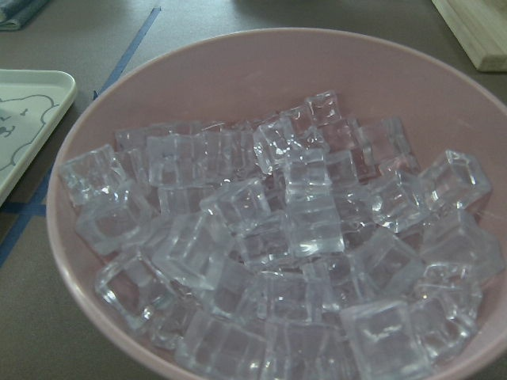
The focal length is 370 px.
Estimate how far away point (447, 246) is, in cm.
15.1
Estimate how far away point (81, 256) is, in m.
0.14
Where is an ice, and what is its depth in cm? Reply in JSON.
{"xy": [379, 328], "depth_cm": 12.5}
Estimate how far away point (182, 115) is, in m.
0.23
